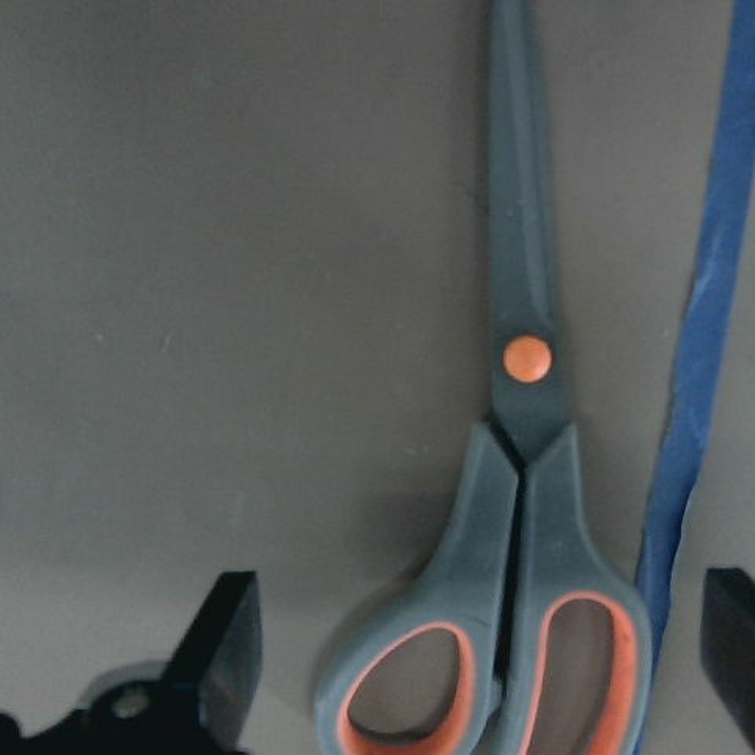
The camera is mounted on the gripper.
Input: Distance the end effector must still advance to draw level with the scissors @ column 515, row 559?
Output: 7 mm
